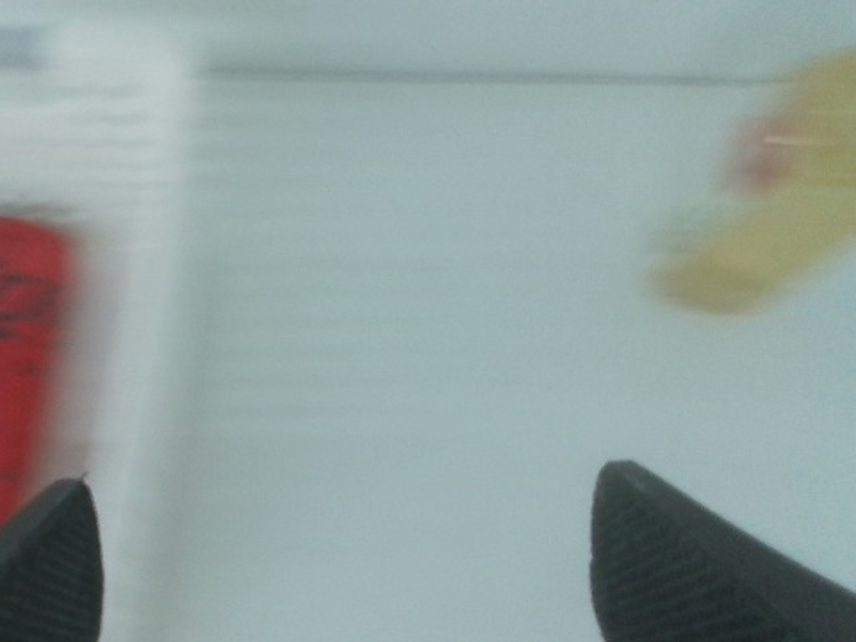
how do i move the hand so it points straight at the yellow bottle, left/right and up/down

Right: 7.2 inches; up: 0.5 inches

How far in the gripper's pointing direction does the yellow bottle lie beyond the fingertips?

Approx. 8.1 inches

